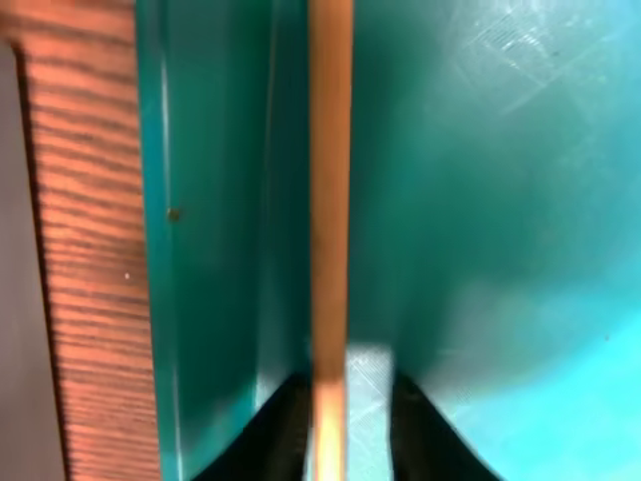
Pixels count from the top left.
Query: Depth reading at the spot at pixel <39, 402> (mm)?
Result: Roughly 102 millimeters.
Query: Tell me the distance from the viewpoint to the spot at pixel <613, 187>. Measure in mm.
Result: About 76 millimeters from the camera.
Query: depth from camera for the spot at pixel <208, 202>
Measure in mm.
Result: Close to 73 millimeters.
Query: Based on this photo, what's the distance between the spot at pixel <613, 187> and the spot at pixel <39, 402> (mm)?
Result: I get 129 millimeters.
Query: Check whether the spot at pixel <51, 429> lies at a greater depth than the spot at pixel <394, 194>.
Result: yes
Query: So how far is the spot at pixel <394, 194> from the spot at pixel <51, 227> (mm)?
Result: Straight line: 68 millimeters.
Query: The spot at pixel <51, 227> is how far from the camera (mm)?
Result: Depth: 90 millimeters.
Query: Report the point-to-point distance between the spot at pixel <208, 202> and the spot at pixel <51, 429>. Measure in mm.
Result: Around 77 millimeters.
